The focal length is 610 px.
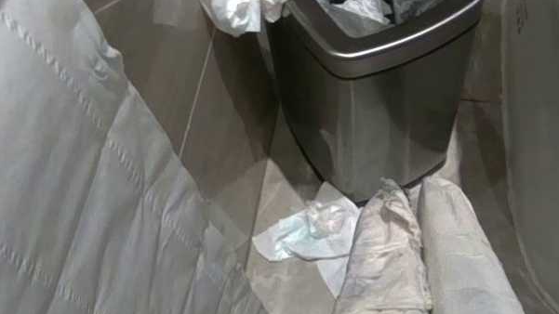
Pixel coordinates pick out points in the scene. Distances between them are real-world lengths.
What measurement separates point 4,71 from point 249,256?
25.27 inches

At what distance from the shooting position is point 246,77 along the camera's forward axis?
0.743 metres

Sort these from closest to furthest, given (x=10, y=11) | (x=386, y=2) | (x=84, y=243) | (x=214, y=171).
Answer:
(x=10, y=11) → (x=84, y=243) → (x=214, y=171) → (x=386, y=2)

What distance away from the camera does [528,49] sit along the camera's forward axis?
0.707m

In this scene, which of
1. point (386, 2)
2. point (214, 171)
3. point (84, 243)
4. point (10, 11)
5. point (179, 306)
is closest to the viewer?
point (10, 11)

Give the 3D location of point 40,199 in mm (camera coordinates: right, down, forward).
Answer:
(-65, 12, 177)

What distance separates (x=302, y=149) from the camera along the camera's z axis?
2.568ft

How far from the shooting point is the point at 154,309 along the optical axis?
257mm

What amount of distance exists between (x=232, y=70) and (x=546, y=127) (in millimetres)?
345

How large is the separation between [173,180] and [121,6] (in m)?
0.234

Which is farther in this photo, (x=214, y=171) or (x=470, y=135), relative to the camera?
(x=470, y=135)

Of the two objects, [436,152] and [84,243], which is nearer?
[84,243]

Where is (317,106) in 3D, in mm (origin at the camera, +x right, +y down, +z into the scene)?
(43, -53, 646)

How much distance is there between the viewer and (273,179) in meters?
0.848

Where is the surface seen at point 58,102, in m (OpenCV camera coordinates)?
(-0.061, -0.015, 0.183)

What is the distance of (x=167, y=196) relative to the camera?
0.850 feet

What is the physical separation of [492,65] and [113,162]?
79.4 cm

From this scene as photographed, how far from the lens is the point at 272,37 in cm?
64.6

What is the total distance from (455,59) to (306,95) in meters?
0.159

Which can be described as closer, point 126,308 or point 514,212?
point 126,308

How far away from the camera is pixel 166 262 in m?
0.265

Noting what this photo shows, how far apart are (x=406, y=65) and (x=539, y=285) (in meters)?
0.356

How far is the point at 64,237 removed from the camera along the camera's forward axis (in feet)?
0.621
